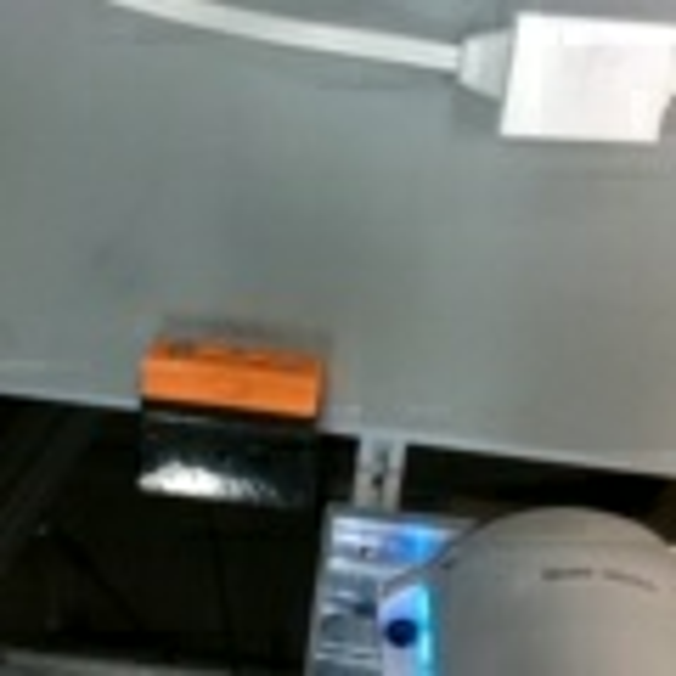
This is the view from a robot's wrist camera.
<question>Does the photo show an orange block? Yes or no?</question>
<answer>Yes.</answer>
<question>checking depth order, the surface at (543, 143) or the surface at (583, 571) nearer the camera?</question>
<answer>The surface at (543, 143).</answer>
